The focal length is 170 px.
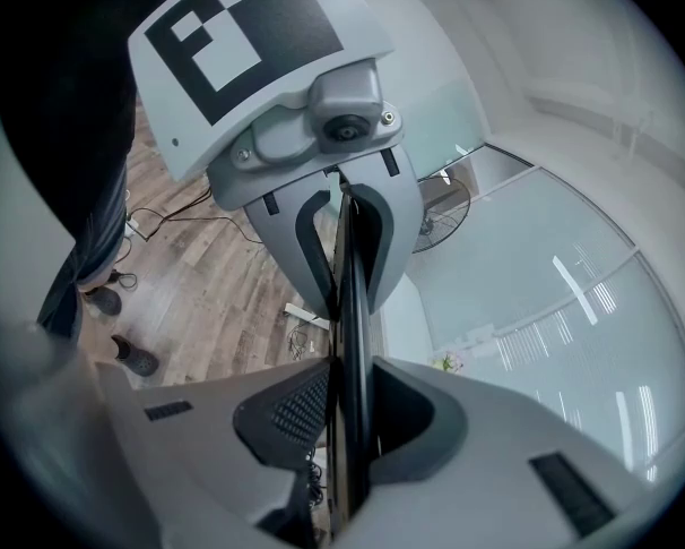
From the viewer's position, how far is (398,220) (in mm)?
105

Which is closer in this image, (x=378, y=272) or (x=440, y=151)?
(x=378, y=272)

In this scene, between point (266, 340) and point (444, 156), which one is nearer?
point (266, 340)

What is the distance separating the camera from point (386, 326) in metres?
0.51

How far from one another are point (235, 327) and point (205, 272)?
0.35 meters

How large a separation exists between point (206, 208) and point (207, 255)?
13.88 inches

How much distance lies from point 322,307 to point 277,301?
1091 millimetres

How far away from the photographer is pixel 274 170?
0.09 m

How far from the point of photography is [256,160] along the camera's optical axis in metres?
0.08

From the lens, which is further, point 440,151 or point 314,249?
point 440,151

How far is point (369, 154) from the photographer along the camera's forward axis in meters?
0.09

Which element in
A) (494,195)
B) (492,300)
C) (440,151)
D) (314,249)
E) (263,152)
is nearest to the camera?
(263,152)

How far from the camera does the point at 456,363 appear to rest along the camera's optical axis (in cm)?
59.0

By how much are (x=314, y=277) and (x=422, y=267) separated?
1.30m

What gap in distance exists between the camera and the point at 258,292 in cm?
103.6

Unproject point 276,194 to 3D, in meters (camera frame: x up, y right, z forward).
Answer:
(0.050, -0.042, 0.097)

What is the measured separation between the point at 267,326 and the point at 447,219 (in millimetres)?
1372

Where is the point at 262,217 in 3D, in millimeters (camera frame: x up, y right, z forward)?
(36, -52, 102)

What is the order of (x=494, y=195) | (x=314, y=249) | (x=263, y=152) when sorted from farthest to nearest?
(x=494, y=195) → (x=314, y=249) → (x=263, y=152)

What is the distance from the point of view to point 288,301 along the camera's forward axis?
1.19m

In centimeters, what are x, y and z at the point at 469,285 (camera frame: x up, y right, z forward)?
(-7.3, 81.1, 92.9)

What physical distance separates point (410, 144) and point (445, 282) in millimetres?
1611

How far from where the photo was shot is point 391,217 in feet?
0.34
